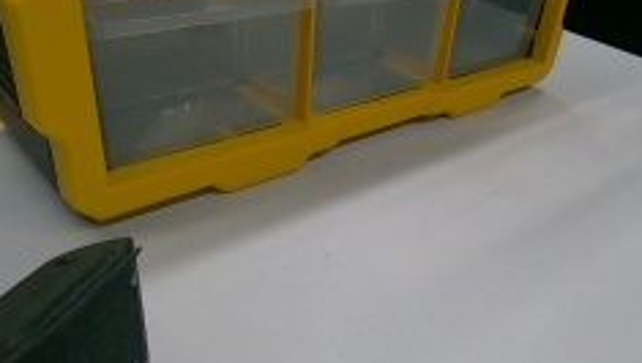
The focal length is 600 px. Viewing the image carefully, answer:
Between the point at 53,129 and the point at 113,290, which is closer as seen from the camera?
the point at 113,290

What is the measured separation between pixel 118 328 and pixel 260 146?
24.4 cm

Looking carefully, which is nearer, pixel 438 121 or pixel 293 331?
pixel 293 331

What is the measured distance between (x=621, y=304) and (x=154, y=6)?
249mm

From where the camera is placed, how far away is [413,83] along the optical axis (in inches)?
16.10

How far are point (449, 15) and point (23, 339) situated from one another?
37.4 centimetres

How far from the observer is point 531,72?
0.48 meters

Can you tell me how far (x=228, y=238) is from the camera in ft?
0.97

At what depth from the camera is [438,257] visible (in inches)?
11.53

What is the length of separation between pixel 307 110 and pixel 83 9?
13.8 cm

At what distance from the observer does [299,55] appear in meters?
0.33

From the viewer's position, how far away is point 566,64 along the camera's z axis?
561mm

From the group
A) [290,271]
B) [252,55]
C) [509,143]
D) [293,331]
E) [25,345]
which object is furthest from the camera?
[509,143]

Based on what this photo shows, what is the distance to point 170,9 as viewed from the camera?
0.856ft

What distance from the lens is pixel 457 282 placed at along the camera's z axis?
0.28 metres

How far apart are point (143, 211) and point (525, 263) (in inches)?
7.75

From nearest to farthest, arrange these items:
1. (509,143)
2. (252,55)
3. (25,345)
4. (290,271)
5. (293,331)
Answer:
(25,345) < (293,331) < (290,271) < (252,55) < (509,143)

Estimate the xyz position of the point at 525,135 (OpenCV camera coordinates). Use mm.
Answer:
(148, -33, 423)

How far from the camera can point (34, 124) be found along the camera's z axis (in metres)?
0.25

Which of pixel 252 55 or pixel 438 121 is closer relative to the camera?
pixel 252 55

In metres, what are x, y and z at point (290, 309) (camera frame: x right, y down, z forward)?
(-0.013, 0.056, 0.254)

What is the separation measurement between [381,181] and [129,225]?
0.466ft

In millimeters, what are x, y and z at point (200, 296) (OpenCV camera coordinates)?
(-52, 50, 258)
